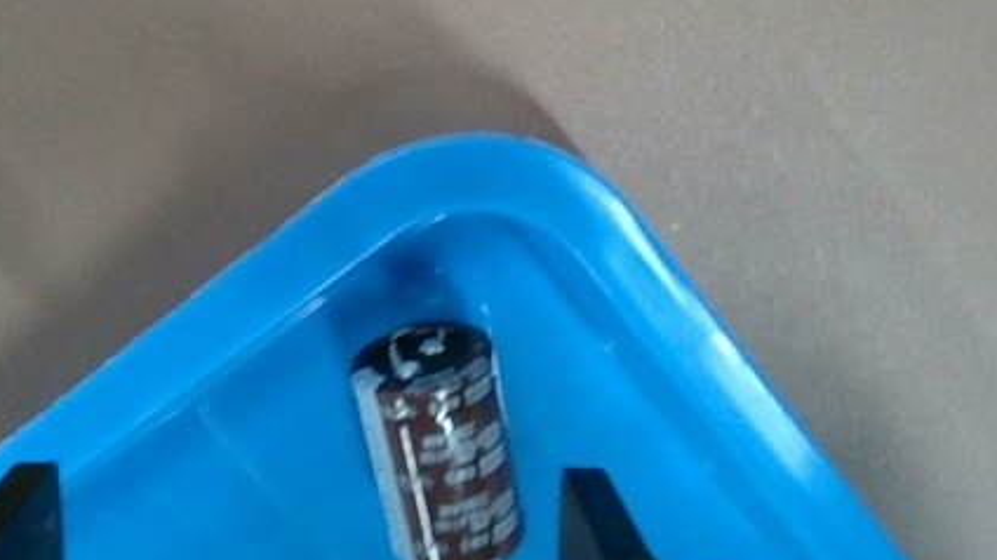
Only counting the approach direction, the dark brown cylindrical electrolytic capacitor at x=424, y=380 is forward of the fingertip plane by 1.4 cm.
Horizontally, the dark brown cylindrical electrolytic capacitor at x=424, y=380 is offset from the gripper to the right.
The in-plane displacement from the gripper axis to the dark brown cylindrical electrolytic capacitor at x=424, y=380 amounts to 2.1 cm to the right and 2.2 cm up.
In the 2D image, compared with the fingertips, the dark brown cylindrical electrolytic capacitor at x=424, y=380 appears higher.
